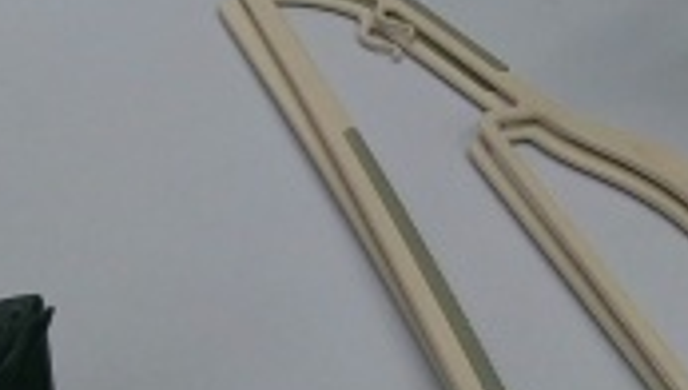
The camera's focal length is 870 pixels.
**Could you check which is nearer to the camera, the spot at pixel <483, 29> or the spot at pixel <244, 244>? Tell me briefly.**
It looks like the spot at pixel <244, 244> is nearer.

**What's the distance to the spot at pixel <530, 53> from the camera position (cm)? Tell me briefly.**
It's 37.5 cm away.

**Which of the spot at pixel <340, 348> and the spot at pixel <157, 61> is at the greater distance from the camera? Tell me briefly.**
The spot at pixel <157, 61> is further away.

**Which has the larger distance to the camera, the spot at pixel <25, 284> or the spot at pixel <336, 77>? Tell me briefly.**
The spot at pixel <336, 77> is the more distant one.

